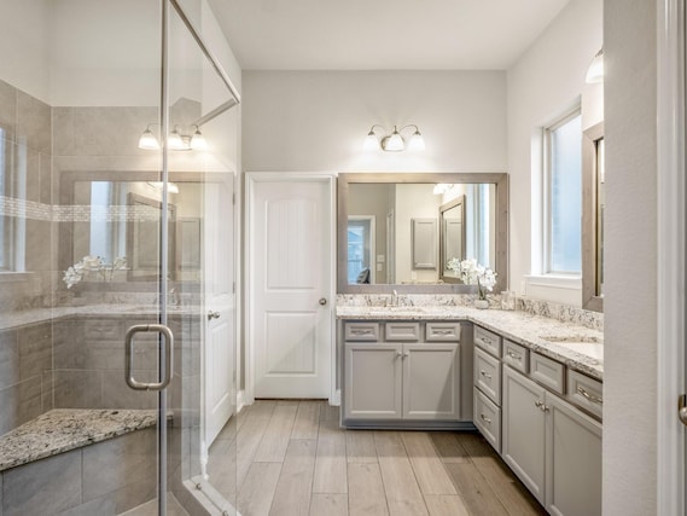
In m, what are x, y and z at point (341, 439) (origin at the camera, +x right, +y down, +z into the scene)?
(-0.02, 1.27, 2.74)

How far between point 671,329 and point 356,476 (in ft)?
6.03

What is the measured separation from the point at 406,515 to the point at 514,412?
794 millimetres

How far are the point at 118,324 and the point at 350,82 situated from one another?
2842 millimetres

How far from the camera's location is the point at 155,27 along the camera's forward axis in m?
1.49

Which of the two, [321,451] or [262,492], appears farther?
[321,451]

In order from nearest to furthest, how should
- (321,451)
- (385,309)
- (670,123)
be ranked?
1. (670,123)
2. (321,451)
3. (385,309)

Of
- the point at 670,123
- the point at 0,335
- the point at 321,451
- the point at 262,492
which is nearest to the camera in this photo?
the point at 670,123

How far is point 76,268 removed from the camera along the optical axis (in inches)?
55.4

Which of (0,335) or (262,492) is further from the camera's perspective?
(262,492)

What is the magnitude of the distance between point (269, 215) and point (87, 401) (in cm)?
230

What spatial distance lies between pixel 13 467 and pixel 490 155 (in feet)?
11.8

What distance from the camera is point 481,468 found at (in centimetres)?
237

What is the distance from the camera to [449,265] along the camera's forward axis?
347cm

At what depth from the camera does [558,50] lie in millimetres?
2693

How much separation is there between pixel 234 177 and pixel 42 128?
1316 millimetres

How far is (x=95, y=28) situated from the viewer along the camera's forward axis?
1.50 meters

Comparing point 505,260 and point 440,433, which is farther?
point 505,260

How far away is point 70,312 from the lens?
1.41 meters

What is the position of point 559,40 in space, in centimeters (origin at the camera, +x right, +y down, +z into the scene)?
(146, -147, 268)

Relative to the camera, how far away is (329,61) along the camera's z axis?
10.8ft

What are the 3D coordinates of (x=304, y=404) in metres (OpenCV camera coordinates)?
(-0.34, 1.27, 3.41)

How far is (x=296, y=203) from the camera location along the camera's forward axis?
11.5 feet
